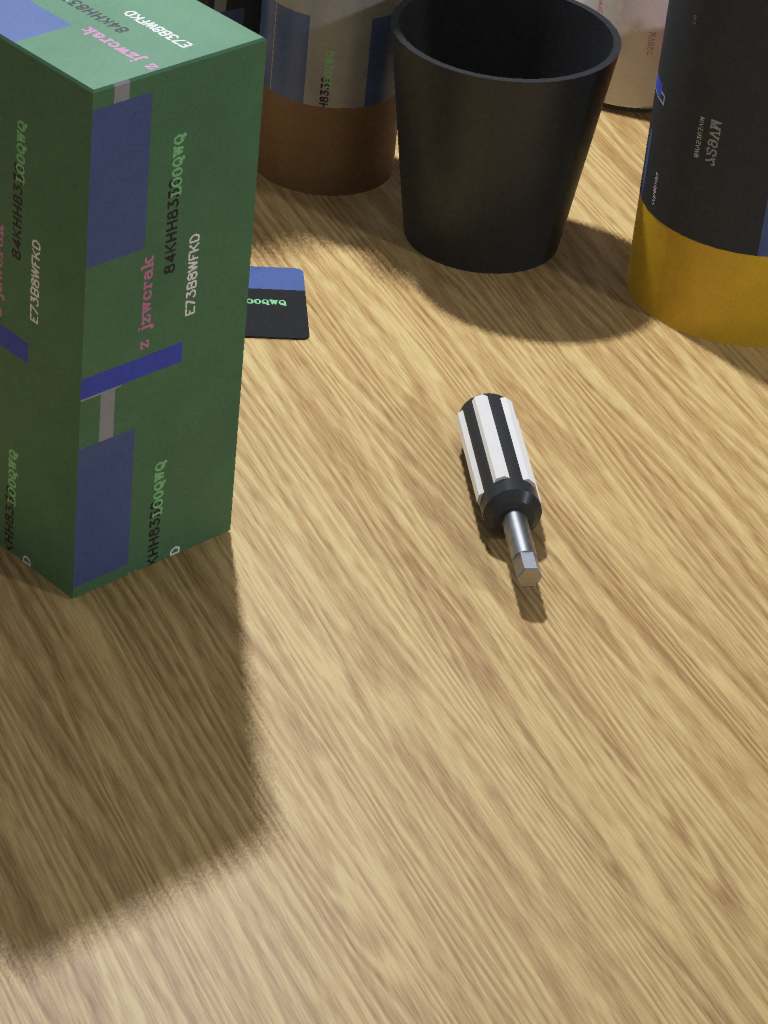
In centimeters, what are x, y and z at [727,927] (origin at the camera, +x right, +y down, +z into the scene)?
(10.1, 12.2, 88.7)

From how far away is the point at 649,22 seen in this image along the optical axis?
4.289 ft

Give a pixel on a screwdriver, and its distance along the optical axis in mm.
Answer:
(502, 478), 1039 mm

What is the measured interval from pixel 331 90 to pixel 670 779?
39.0cm

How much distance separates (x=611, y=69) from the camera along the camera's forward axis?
1.168 m

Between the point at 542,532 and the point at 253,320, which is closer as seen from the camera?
the point at 542,532

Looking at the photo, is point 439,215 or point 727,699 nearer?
point 727,699

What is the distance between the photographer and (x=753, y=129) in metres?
1.122

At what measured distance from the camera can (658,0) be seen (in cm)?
130.2

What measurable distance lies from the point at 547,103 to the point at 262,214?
13.9 centimetres

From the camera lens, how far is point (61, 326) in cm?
94.4

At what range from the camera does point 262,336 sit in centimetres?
114.3

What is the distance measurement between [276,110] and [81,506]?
30.9 cm

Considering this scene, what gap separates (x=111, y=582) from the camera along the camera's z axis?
1.003 m

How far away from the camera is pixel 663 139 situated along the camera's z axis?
1153mm

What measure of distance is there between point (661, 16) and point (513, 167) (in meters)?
0.175

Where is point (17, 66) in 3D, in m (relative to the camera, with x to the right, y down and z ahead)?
(-0.111, -0.135, 0.915)

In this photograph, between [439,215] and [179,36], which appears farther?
[439,215]
